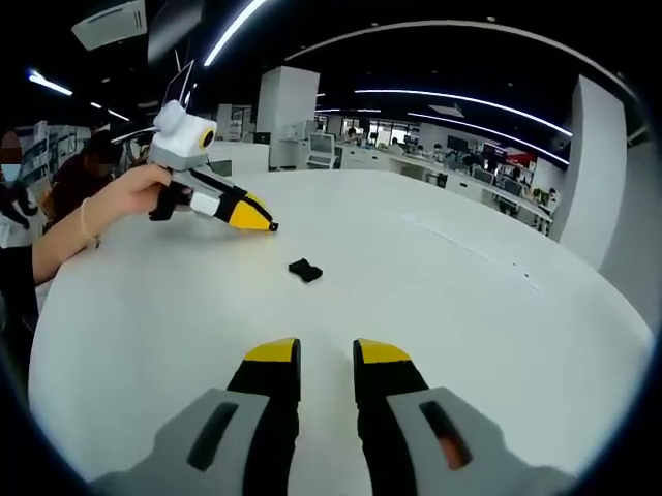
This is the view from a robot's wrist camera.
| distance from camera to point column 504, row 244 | 0.353 metres. |
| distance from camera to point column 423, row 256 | 0.269 metres. |
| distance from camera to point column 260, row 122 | 4.353 metres. |
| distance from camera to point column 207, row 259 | 0.213 metres. |
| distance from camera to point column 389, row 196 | 0.537 metres. |
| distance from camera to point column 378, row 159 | 2.738 metres. |
